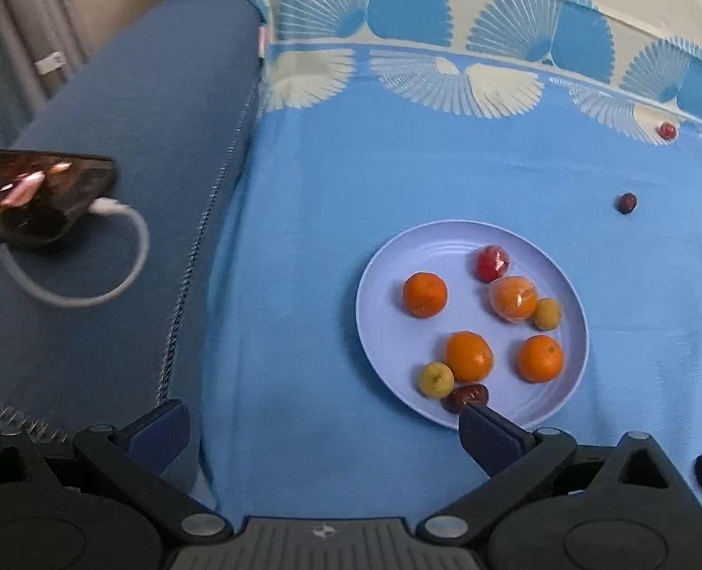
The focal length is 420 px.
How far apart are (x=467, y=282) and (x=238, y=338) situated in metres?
0.201

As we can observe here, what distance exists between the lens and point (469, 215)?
16.31 inches

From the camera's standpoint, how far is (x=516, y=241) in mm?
362

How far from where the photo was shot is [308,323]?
1.109 ft

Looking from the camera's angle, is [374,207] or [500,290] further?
[374,207]

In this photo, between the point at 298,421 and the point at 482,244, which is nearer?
the point at 298,421

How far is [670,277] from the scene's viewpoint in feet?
1.194

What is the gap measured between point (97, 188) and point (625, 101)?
0.769 m

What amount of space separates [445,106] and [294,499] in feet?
1.670

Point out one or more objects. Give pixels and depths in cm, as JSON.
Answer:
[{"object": "cloth", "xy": [316, 199], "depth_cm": 42.5}, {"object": "plate", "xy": [384, 278], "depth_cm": 35.0}]

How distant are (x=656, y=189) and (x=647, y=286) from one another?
0.187 m

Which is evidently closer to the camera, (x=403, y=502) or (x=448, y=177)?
(x=403, y=502)

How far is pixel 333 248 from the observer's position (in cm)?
38.6

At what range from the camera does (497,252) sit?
1.158ft

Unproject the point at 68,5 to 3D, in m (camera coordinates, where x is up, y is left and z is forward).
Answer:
(0.636, 0.609, 0.596)

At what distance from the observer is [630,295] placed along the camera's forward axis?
353 millimetres

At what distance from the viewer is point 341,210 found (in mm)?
415

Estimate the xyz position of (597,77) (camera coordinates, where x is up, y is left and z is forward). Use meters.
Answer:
(0.365, -0.433, 0.562)
